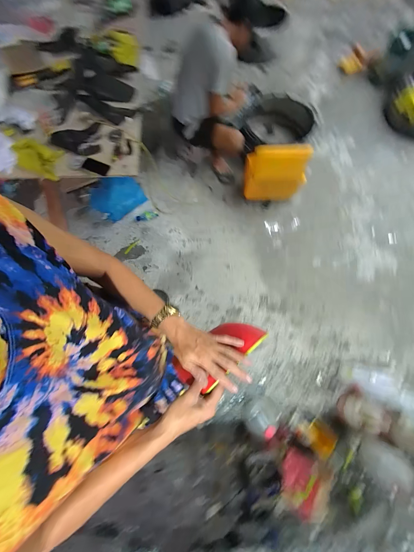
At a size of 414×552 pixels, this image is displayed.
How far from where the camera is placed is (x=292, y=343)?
1.356 metres

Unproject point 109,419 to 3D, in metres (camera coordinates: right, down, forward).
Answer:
(-0.136, 0.201, 0.300)

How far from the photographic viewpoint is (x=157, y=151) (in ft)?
5.436

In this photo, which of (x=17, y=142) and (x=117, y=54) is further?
(x=117, y=54)

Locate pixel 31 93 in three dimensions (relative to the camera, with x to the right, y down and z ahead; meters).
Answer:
(-1.108, -1.155, 1.347)

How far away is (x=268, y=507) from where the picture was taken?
1027 mm

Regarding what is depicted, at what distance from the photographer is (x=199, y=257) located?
60.87 inches

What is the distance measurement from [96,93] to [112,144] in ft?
1.368

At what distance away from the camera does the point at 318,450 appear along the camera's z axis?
1.135m

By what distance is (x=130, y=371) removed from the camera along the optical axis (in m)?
0.362

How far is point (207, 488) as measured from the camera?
115.1 centimetres

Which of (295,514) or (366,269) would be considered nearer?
(295,514)

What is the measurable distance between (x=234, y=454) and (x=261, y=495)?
200 mm

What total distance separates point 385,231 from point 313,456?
5.305ft

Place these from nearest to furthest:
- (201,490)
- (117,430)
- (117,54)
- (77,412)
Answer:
(77,412) < (117,430) < (201,490) < (117,54)

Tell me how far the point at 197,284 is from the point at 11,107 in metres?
1.574

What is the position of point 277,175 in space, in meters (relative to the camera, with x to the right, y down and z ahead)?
(0.481, -0.689, 1.474)

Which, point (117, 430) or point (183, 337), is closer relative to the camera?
point (117, 430)

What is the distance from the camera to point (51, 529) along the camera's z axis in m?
0.287

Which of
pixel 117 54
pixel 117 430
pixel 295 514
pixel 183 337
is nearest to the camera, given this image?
pixel 117 430

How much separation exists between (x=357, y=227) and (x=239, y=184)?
973mm

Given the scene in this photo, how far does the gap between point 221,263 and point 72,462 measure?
1.361 m

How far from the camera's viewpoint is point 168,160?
170.2cm
